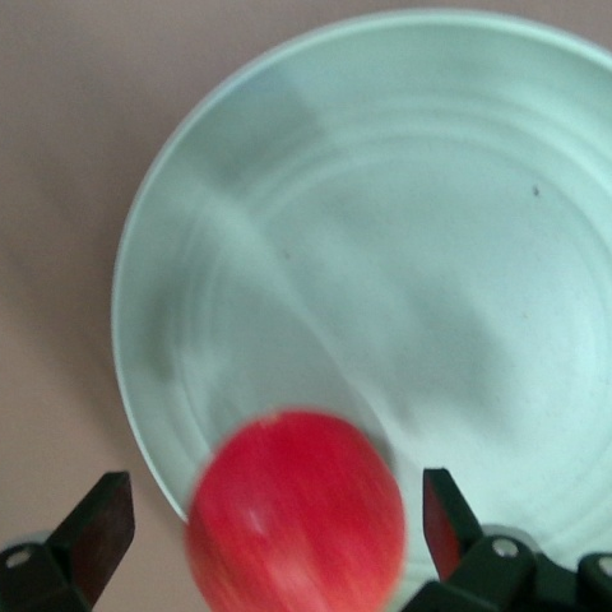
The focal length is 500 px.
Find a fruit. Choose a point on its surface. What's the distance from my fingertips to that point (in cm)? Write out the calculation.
Where the fingertips would meet: at (277, 487), depth ~ 16.4 cm
Fruit: at (297, 529), depth ~ 13.4 cm
Ahead = object depth - fingertip depth = 13.4 - 16.4 = -3.0 cm
Right of the fingertips ~ 0.7 cm
Down from the fingertips ~ 0.1 cm
Straight-line distance = sqrt(ahead**2 + right**2 + down**2) = sqrt((-3.0)**2 + 0.7**2 + 0.1**2) = 3.1 cm
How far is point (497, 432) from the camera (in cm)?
17.6
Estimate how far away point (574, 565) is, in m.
0.168
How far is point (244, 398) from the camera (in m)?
0.208
